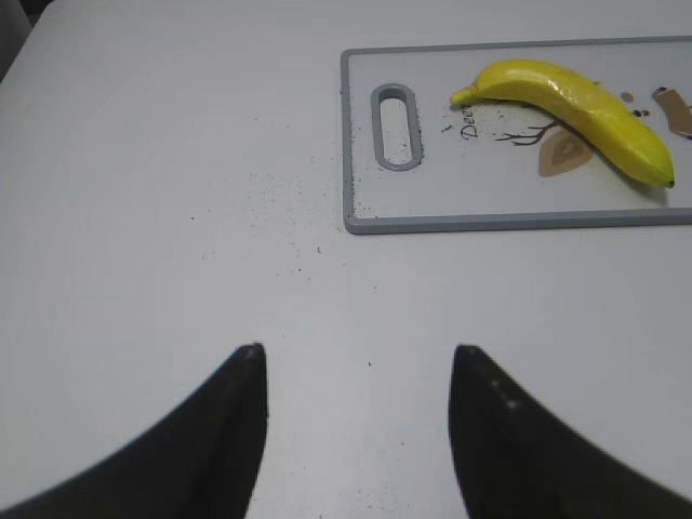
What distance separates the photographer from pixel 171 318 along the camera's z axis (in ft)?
1.24

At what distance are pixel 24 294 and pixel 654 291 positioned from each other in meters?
0.45

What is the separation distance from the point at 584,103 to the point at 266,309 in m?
0.30

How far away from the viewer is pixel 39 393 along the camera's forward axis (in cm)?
35.2

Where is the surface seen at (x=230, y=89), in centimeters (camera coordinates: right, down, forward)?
(-11.7, -15.3, 52.7)

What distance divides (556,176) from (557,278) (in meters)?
0.10

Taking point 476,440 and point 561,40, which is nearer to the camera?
point 476,440

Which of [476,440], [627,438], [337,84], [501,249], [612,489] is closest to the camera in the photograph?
[612,489]

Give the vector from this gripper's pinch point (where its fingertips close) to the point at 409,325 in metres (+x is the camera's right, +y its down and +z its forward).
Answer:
(0.039, 0.024, 0.242)

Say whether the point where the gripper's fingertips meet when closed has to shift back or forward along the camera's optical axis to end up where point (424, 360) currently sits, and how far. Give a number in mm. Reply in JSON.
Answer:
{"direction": "forward", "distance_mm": 227}

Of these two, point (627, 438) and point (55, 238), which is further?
point (55, 238)

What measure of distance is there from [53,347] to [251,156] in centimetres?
21.5

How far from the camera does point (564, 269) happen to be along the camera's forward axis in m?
0.38

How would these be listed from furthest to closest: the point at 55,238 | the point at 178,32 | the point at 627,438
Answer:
the point at 178,32, the point at 55,238, the point at 627,438

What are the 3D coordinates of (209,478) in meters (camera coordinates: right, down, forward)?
(-0.020, 0.034, 0.078)

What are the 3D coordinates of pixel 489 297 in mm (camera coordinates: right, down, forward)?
(98, 38, 371)

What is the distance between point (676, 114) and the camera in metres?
0.46

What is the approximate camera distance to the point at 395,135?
1.546ft

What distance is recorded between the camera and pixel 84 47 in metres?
0.59

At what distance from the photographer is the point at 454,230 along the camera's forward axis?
40.8cm

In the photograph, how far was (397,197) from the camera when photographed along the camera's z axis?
426mm

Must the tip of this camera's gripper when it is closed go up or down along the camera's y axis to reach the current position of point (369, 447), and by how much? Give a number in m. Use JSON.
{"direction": "down", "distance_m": 0.089}

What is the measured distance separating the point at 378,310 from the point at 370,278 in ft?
0.09

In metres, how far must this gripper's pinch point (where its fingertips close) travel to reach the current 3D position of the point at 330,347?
0.24

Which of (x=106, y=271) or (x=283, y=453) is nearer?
(x=283, y=453)

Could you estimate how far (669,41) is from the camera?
51.7 centimetres

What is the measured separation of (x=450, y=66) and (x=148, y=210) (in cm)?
31.2
